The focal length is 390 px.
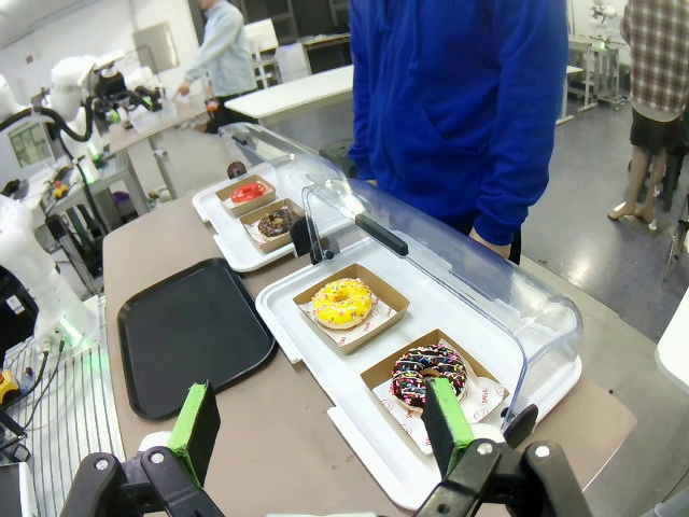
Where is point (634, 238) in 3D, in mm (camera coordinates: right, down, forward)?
(1761, -172, 1901)

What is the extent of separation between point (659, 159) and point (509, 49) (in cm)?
202.8

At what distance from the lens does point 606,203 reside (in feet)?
7.35

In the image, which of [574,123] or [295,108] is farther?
[574,123]

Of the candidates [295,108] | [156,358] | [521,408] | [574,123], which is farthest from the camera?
[574,123]

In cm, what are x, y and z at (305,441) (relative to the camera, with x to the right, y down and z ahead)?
(-5.0, 21.9, 45.5)

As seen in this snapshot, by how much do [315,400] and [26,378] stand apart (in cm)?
81.5

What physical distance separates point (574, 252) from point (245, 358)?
199.2cm

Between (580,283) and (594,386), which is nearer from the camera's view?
(594,386)

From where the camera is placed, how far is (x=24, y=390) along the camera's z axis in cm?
69.8

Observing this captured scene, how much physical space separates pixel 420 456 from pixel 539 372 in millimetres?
165

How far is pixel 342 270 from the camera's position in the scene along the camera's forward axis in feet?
2.15

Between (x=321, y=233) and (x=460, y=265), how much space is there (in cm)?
32.2

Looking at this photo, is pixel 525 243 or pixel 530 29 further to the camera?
pixel 525 243

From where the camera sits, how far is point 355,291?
602 mm

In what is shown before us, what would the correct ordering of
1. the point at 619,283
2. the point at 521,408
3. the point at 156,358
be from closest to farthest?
the point at 521,408 → the point at 156,358 → the point at 619,283

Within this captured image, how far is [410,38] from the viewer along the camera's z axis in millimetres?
520

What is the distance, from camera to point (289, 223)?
2.657 ft

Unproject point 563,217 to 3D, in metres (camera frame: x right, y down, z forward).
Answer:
(1.396, -0.318, 2.205)

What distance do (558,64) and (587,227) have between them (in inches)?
80.50

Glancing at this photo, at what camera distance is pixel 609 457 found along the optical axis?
34.9cm

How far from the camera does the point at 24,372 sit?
0.74 metres

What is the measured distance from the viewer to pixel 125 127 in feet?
7.05
